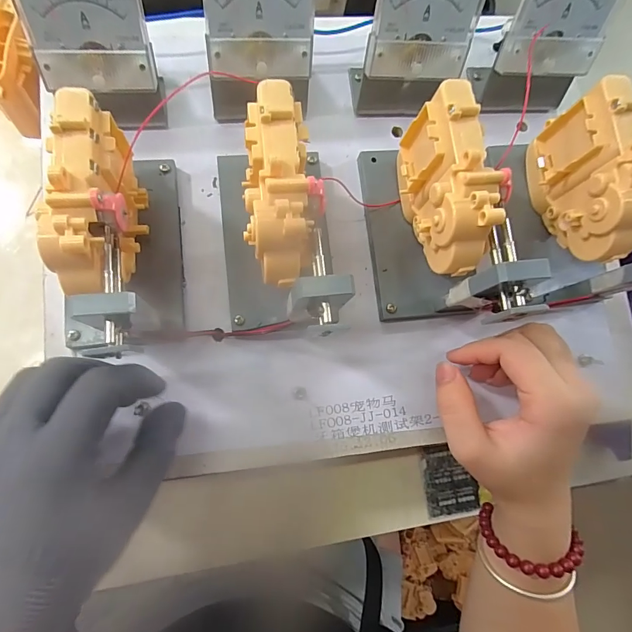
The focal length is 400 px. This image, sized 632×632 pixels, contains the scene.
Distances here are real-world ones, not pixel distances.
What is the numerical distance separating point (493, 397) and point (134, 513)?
0.228 m

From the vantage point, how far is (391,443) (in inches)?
10.10

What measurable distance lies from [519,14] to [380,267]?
177mm

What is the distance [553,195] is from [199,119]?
0.248 m

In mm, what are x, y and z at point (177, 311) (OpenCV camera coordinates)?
(-87, -2, 243)

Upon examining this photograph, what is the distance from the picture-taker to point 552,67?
11.21 inches

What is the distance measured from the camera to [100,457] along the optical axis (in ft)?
0.554

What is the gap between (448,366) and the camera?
24.6 centimetres

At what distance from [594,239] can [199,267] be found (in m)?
0.242

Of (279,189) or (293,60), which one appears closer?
(279,189)

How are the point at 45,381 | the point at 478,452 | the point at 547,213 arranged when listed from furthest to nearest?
the point at 547,213 → the point at 478,452 → the point at 45,381

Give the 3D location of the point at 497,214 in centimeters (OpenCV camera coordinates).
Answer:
(8.9, -4.9, 20.4)

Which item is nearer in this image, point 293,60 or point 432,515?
point 293,60

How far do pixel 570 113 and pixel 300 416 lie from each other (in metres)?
0.251

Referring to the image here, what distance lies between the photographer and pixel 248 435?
0.797 feet

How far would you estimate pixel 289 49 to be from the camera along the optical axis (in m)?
0.249

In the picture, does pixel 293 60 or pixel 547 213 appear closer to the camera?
pixel 293 60

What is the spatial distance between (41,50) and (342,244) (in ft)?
0.685

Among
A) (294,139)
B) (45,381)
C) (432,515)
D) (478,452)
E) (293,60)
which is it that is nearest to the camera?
(45,381)

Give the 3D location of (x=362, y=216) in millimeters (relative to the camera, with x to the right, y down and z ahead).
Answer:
(31, -69, 284)

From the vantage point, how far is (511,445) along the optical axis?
0.222 m

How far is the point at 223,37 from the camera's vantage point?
24.0 centimetres

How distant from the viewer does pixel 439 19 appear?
25.7 cm
